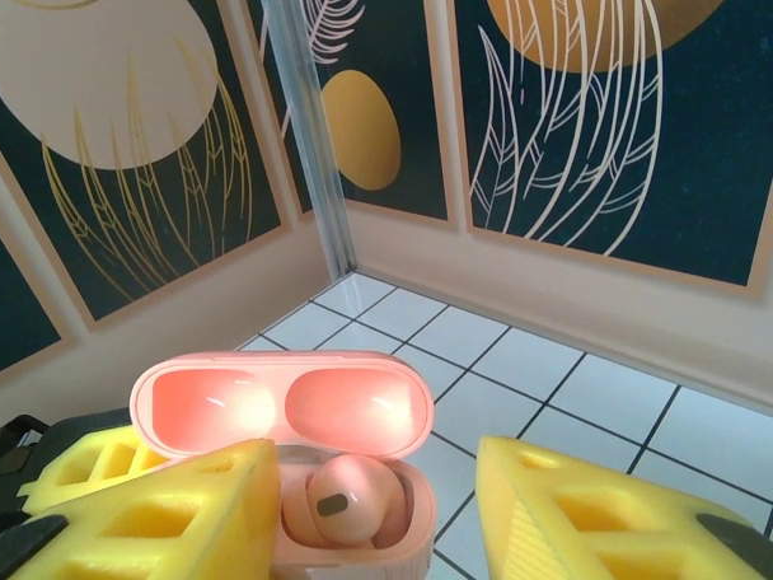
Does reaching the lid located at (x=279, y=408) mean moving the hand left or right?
The lid located at (x=279, y=408)? left.
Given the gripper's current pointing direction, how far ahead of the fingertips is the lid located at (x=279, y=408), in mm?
Something like 10mm.
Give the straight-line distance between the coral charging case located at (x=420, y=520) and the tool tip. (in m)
I'd put it at 0.012m.
